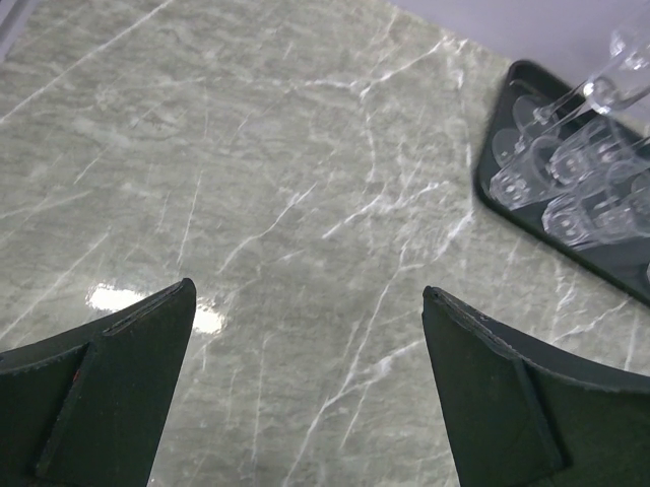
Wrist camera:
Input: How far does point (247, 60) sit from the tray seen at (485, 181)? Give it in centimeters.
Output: 30 centimeters
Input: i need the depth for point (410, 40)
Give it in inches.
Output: 20 inches
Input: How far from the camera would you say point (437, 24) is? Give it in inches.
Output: 20 inches
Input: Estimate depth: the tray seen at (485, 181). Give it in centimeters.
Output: 46 centimeters
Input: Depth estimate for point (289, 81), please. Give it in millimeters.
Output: 422 millimeters
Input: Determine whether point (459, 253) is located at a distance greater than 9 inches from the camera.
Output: yes
